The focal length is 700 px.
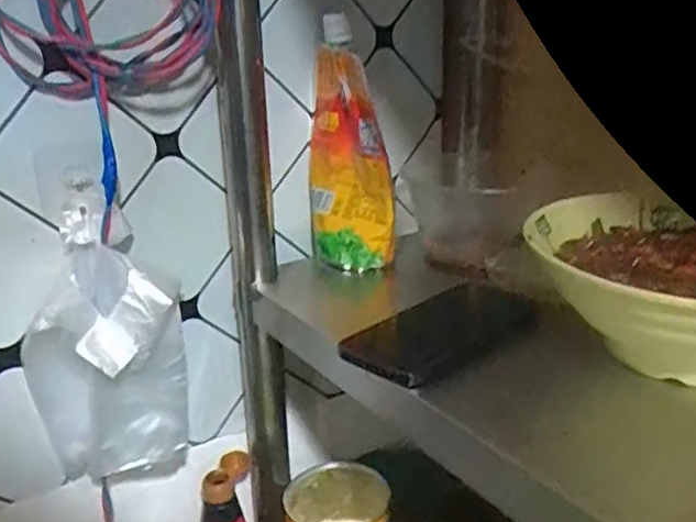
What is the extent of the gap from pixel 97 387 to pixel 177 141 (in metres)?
0.214

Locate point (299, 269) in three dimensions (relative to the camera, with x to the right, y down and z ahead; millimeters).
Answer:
(-44, 8, 632)

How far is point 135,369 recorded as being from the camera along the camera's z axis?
1.823ft

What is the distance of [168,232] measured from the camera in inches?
23.81

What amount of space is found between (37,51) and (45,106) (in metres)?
0.052

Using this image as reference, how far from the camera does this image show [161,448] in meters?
0.598

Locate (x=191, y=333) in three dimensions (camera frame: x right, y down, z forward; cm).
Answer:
(-14.4, 6.7, 64.5)

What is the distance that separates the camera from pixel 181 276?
0.623 metres

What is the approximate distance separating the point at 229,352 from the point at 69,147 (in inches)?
9.18

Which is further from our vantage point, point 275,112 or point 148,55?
point 275,112

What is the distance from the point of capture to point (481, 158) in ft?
2.294

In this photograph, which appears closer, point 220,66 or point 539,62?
point 220,66

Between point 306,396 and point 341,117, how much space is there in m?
0.289

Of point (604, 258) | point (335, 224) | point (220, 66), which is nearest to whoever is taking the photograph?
point (604, 258)

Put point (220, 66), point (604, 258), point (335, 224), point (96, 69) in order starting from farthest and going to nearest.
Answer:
point (335, 224), point (220, 66), point (96, 69), point (604, 258)

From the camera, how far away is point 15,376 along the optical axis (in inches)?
22.11

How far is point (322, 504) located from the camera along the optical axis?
707 millimetres

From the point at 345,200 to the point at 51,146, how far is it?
0.249 metres

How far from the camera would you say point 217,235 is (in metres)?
0.631

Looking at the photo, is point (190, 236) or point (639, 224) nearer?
point (639, 224)

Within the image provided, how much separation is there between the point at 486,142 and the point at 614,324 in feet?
1.101

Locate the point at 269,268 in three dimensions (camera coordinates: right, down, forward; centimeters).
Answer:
(-7.0, 0.7, 62.2)

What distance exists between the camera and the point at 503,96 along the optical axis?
672 mm
